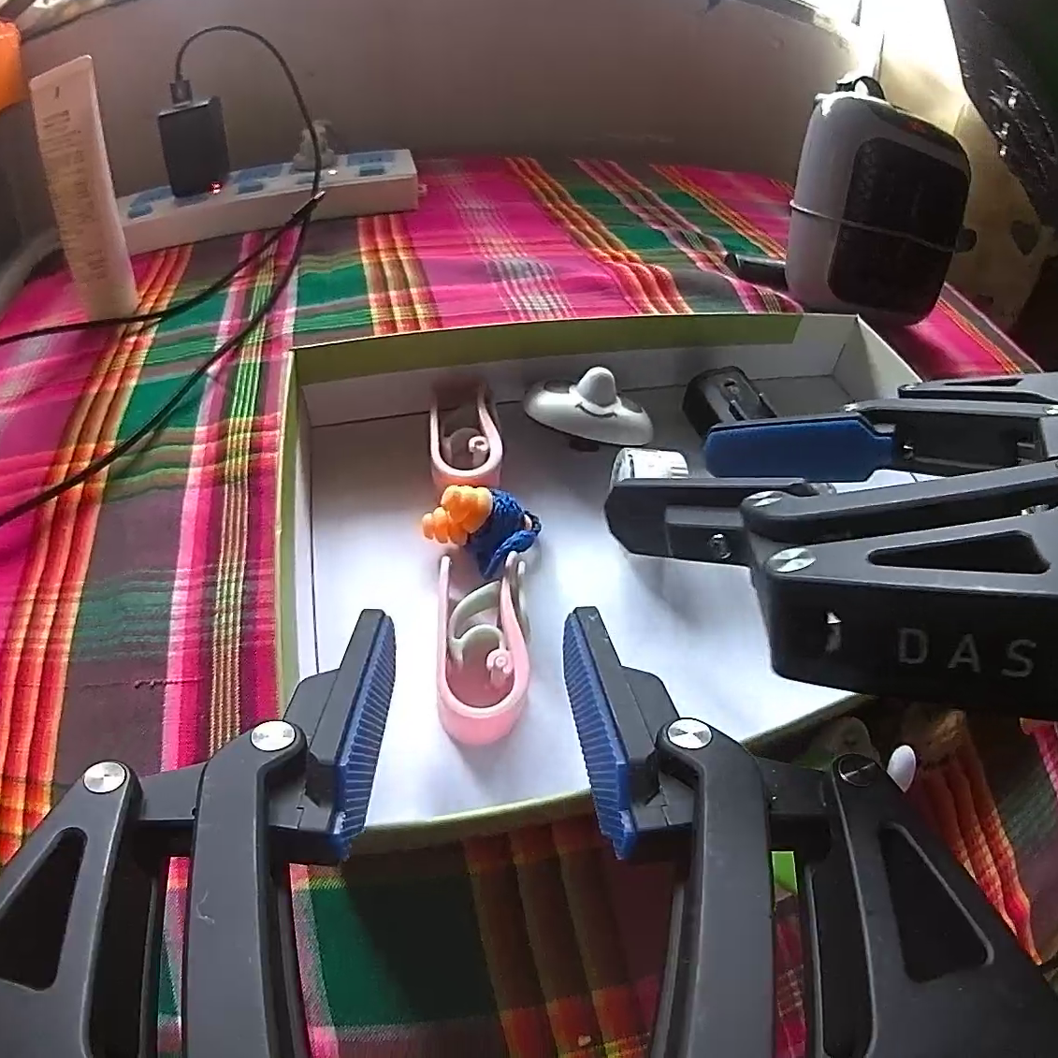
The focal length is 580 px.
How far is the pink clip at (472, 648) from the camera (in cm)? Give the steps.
Actual size ≈ 2.1 cm
Edges: (438, 648), (527, 648)
Apparent size = 527 − 438 = 89 px
Depth = focal length × actual size ÷ apparent size = 580 × 2.1 ÷ 89 = 13.7 cm
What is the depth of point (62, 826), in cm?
5.1
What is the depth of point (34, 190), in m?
0.363
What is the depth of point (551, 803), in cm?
9.1
